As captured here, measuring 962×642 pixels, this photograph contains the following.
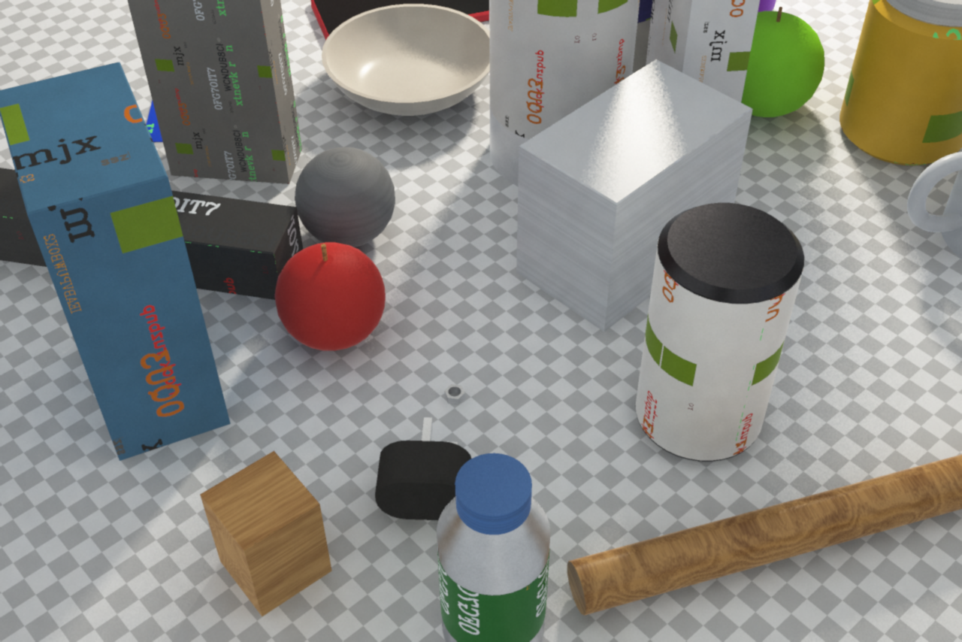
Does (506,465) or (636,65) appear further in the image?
(636,65)

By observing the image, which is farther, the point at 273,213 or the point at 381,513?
the point at 273,213

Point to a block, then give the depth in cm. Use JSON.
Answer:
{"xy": [267, 532], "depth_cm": 50.8}

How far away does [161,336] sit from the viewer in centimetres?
55.8

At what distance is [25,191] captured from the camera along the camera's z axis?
492mm

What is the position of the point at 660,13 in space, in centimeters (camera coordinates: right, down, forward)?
(11.5, -19.6, 75.5)

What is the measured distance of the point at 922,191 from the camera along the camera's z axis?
667 millimetres

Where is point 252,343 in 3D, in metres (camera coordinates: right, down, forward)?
(-0.128, 0.013, 0.660)

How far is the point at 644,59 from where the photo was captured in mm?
836

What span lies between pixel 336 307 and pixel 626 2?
0.780 feet

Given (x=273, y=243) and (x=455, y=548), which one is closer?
(x=455, y=548)

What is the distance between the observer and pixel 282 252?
26.39 inches

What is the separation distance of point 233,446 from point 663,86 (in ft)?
1.009

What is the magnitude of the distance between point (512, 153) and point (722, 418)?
24.5 cm

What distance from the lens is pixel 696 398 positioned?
1.847 feet

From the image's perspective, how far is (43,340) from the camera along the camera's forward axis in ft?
2.173

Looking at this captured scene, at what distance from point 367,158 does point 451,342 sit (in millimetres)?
120

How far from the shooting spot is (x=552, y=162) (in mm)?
619

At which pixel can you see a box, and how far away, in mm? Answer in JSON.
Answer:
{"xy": [115, 255], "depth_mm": 515}
